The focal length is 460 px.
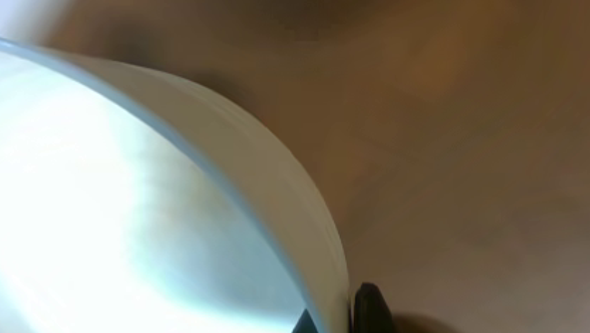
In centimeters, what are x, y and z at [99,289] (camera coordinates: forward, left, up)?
(12.8, 5.1, -3.2)

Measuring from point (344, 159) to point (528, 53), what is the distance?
146 mm

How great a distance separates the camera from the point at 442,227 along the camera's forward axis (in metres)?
0.310

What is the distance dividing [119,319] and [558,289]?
267 millimetres

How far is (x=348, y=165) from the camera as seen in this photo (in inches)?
13.28

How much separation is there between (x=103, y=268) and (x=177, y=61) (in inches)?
11.73

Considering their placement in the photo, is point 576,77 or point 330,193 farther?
point 330,193

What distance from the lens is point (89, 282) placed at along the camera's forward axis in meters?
0.128

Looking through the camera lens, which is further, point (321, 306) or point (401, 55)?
point (401, 55)

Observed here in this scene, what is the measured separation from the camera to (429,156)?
1.029 feet

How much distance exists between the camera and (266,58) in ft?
1.194

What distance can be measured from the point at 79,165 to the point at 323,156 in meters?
0.240

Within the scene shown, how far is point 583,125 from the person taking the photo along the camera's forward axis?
0.274 metres

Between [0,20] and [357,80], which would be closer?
[357,80]

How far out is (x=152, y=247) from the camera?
122 mm

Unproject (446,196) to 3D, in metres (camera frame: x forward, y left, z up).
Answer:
(0.309, -0.105, -0.020)

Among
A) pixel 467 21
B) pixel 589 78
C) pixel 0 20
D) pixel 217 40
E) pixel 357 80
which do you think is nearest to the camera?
pixel 589 78

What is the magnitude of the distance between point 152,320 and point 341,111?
239mm

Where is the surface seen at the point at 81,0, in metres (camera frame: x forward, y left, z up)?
(0.439, 0.195, 0.153)

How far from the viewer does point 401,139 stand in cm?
32.2

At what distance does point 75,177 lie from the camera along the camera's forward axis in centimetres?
11.9

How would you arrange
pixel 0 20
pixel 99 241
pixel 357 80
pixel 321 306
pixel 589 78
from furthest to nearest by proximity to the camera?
pixel 0 20, pixel 357 80, pixel 589 78, pixel 99 241, pixel 321 306

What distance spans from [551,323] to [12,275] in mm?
294
